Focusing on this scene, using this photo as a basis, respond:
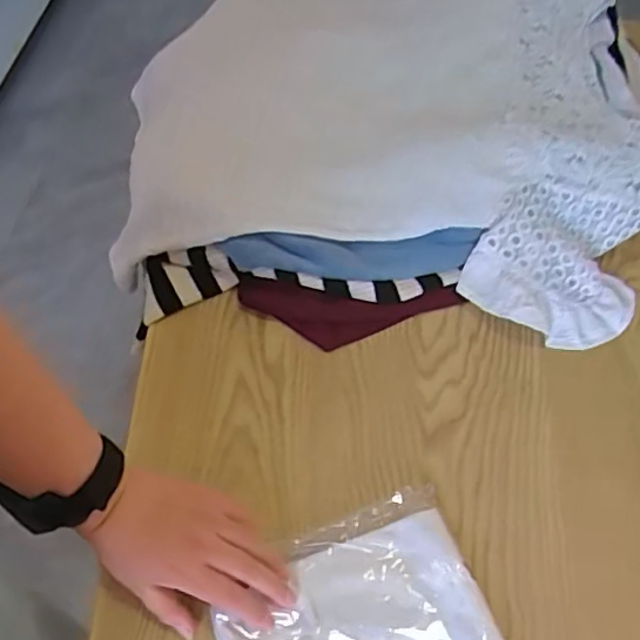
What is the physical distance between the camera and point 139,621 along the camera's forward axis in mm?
473

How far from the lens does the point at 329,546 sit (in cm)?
49.4

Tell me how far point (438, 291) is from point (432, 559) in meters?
0.254

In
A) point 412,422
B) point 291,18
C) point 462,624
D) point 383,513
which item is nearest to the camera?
point 462,624

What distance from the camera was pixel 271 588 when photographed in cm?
46.2

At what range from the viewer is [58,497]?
41.5cm

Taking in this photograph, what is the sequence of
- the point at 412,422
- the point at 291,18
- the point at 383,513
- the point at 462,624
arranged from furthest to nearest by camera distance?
the point at 291,18 > the point at 412,422 > the point at 383,513 > the point at 462,624

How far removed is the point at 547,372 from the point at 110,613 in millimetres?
413

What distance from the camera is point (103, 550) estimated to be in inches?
17.62

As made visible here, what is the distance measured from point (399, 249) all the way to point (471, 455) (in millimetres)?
203

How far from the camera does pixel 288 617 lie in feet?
1.516

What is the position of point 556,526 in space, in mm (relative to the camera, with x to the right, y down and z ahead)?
(183, 160, 509)

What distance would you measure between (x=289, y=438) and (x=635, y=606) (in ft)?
0.948

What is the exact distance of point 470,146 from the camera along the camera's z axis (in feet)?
2.123

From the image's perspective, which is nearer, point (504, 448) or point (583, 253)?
point (504, 448)

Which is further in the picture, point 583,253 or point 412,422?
point 583,253

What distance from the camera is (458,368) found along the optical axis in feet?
1.954

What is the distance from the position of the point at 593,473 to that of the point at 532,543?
81mm

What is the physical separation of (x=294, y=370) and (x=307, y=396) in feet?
0.097

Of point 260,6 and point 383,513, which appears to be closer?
point 383,513

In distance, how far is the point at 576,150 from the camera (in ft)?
2.132

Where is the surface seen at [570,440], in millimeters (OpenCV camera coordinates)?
(210, 102, 553)

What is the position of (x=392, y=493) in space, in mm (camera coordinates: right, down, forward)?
(58, 138, 522)
